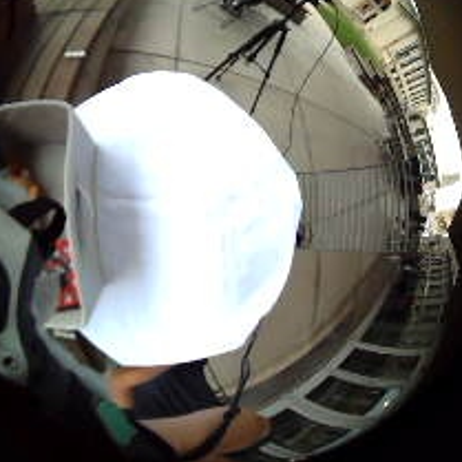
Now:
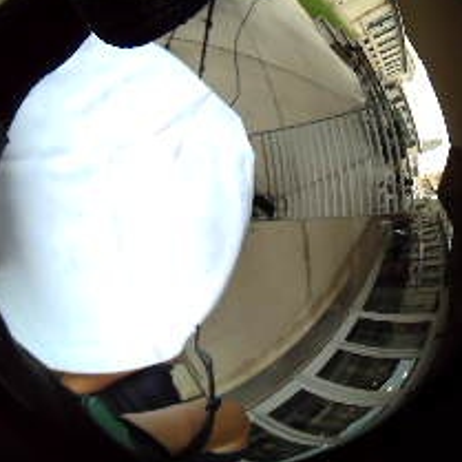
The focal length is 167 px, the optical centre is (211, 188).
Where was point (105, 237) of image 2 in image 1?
[213, 259]
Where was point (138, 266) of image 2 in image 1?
[229, 279]
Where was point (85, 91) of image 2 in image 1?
[202, 151]
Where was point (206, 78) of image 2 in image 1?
[249, 110]
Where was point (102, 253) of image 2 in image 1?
[210, 269]
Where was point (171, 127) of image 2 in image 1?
[257, 187]
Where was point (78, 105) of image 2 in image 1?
[198, 162]
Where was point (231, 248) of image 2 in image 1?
[280, 270]
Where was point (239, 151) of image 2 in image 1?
[293, 204]
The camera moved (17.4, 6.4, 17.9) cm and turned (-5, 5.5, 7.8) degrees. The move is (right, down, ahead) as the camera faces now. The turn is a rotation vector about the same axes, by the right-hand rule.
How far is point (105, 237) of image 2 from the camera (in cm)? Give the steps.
Same point in image 1: (213, 259)
Lens distortion: too large to triangulate
Depth ≈ 25.5 cm
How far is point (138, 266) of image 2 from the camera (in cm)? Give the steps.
Same point in image 1: (229, 279)
Lens distortion: too large to triangulate
Depth ≈ 27.3 cm
